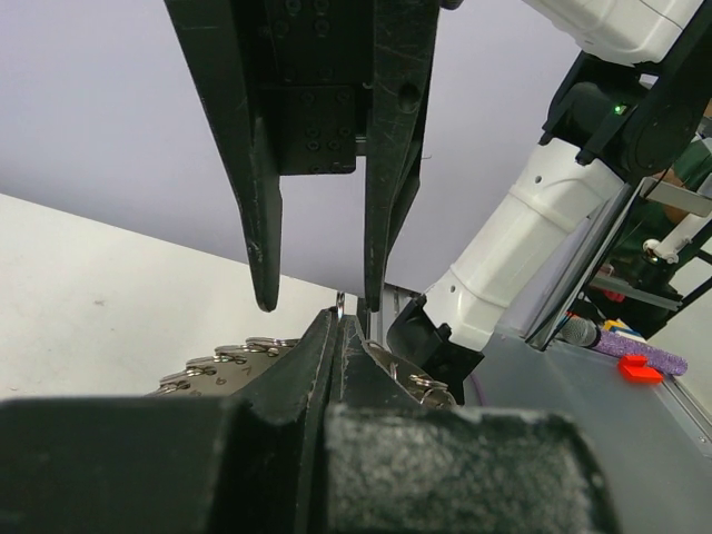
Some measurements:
[request] depth from camera for the point at <498, 88>
Measure in inches. Use a full sentence.
[reply] The distance between the lens and the point at <498, 88> is 23.8 inches.
[request] The point at <289, 63> is how far from the camera, in inches? Use a full sentence.
[reply] In camera coordinates, the point at <289, 63> has a depth of 6.7 inches.
[request] How far from the point at <330, 96> is the point at <289, 63>, in inches? Use a full sentence.
[reply] The point at <289, 63> and the point at <330, 96> are 0.8 inches apart.
